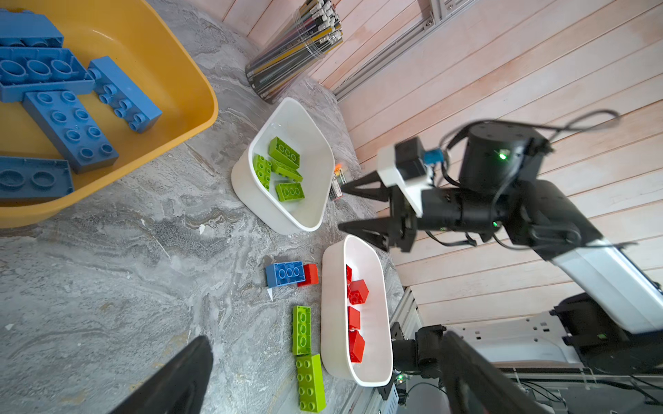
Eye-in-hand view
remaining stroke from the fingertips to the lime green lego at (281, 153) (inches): 15.3
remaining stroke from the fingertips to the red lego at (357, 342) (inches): 8.8
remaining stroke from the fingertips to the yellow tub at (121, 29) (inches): 10.6
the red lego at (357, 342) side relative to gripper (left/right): right
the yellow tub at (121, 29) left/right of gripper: left
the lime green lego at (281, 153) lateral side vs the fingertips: left
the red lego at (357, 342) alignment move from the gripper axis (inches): right 2.6, down 12.1
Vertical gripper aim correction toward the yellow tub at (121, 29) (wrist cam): up
